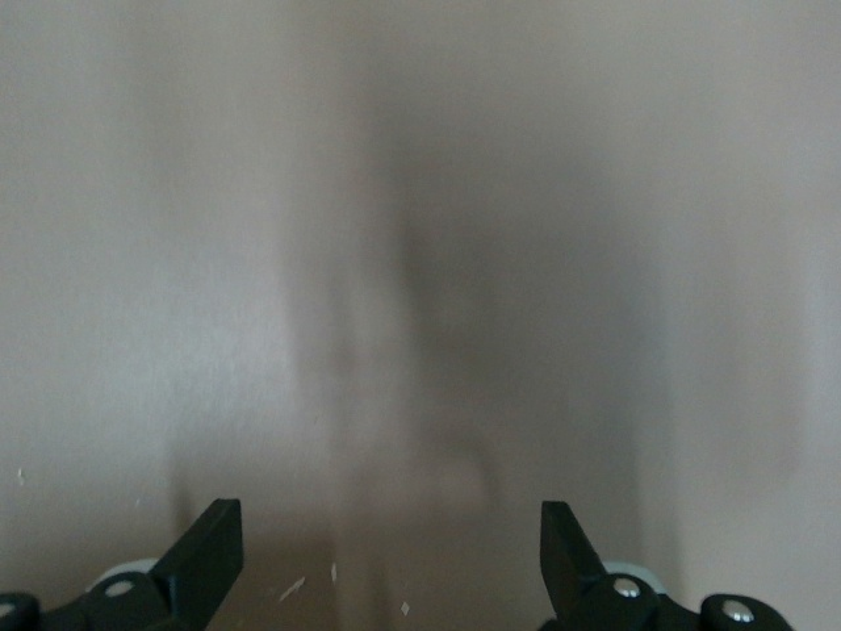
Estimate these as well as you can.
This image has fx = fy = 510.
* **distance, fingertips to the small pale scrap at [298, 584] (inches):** 6.2
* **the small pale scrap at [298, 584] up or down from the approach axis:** down
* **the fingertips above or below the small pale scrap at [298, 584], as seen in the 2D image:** above
